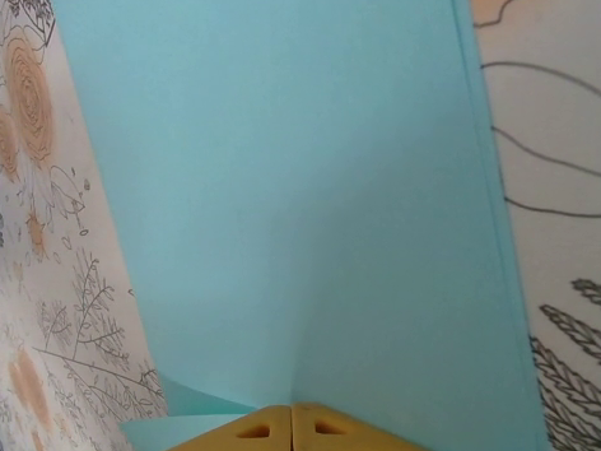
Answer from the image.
(1) How far is the paper at (290, 172) located from the spot at pixel (307, 157)?
Solution: approx 0.5 cm
(2) is the spot at pixel (70, 78) behind the spot at pixel (196, 156) depth-wise
Solution: Yes.
(3) What's the camera depth reading for the paper at (290, 172)?
Solution: It's roughly 8.2 cm from the lens.
